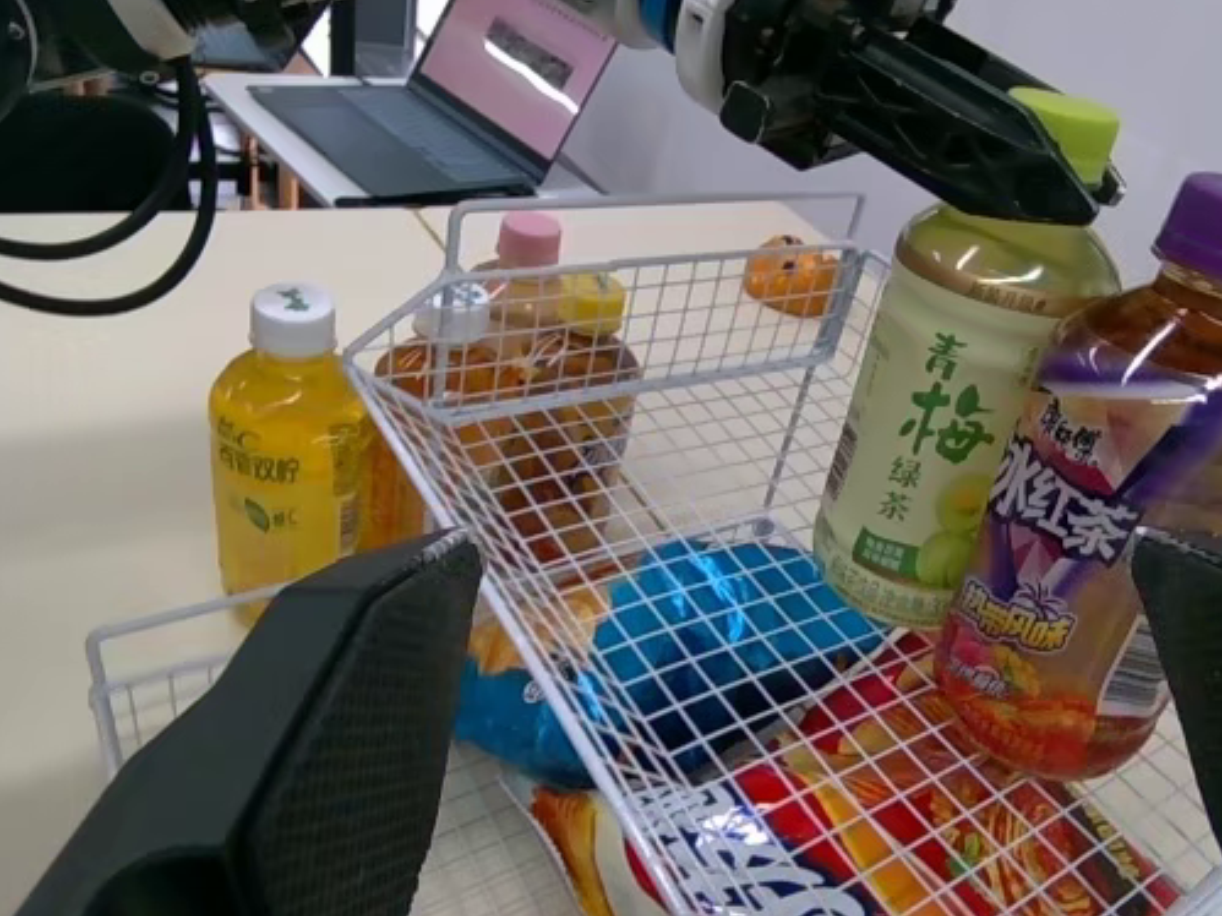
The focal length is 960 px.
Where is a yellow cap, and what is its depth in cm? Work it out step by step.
Location: (591, 307)
Edge pixels: (559, 303), (625, 303)
Size in pixels = 625 - 559 = 66 px
Real size ~ 2.8 cm
Depth = focal length * real size / size in pixels = 960 * 2.8 / 66 = 40.7 cm
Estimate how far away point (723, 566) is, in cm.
36.6
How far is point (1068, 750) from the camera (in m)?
0.25
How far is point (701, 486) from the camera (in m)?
0.57
